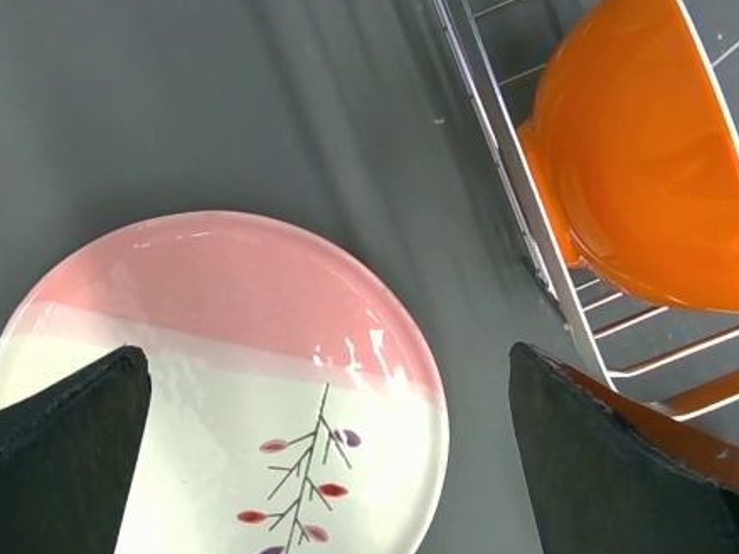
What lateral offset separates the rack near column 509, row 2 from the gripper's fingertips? right by 7.8 cm
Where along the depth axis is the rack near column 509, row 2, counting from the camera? 28.3 cm
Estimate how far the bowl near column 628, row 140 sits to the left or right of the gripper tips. right by 8.2 cm
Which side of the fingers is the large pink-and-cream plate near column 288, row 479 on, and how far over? left by 1.7 cm
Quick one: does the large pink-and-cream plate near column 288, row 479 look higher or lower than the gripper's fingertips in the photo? lower
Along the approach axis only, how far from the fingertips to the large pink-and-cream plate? 4.3 cm
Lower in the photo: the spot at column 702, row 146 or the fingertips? the fingertips
